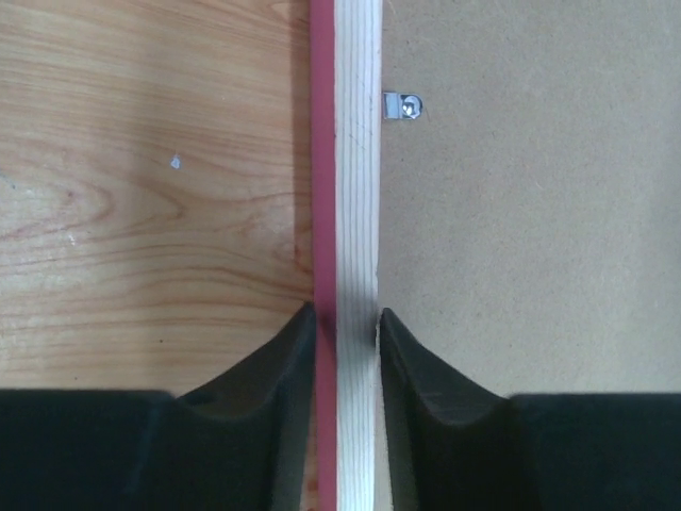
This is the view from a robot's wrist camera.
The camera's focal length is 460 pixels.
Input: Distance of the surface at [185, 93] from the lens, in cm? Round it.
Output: 13
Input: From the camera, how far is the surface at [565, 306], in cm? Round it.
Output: 20
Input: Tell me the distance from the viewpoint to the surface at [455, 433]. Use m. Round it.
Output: 0.04
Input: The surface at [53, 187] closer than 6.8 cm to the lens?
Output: No.
